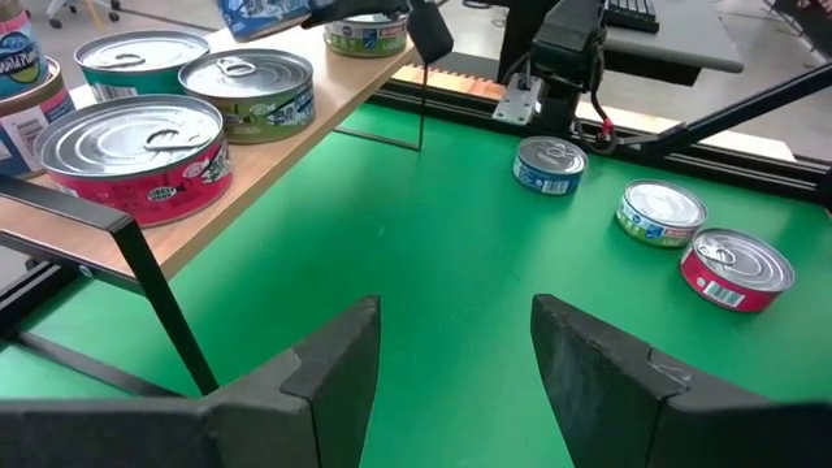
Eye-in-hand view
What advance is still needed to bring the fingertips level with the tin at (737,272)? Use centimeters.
About 25.3 cm.

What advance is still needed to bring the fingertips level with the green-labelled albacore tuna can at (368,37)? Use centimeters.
About 33.1 cm.

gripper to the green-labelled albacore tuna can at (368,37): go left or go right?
Left.

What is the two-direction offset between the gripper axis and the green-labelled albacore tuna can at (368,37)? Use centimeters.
Left: 5.9 cm and up: 9.8 cm.

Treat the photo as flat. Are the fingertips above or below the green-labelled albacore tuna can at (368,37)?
Below.

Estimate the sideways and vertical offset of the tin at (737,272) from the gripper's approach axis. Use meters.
Right: 0.280 m and down: 0.104 m.

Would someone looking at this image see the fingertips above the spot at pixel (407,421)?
Yes.

